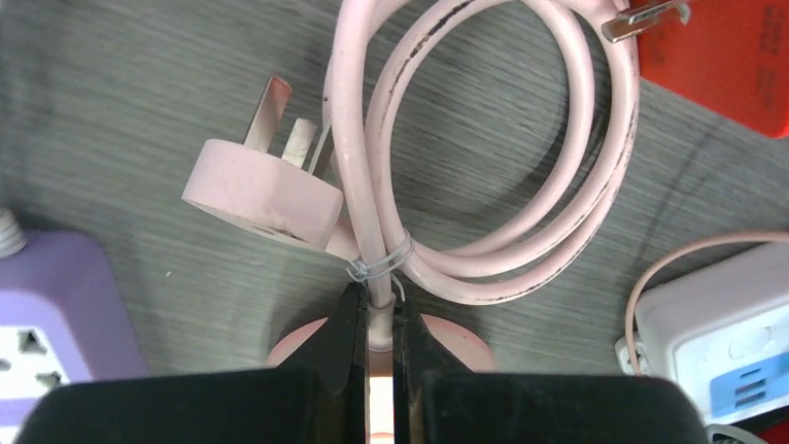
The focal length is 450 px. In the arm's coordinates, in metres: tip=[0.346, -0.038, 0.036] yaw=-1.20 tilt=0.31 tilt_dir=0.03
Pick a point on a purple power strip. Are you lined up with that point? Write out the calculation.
Purple power strip: pixel (41, 293)
Spot straight below the gripper: (379, 260)
Error right in the image: about -0.102 m
Error up in the image: about 0.015 m, after correcting for the viewing angle (in raw pixels, the point is below the landing spot)
Image right, in the arm's axes = (cos(yaw), sin(yaw)) = (cos(-1.20), sin(-1.20)) = (0.362, -0.932)
Image up, in the arm's axes = (-sin(yaw), cos(yaw)) = (0.932, 0.362)
Move = error right * image right + error up * image up = -0.102 * (0.362, -0.932) + 0.015 * (0.932, 0.362) = (-0.023, 0.100) m
New position = tip + move = (0.346, -0.038) + (-0.023, 0.100) = (0.323, 0.062) m
Distance to move = sqrt((-0.023)^2 + 0.100^2) = 0.103 m
Lined up (within 0.02 m)? 0.103 >= 0.02, so no
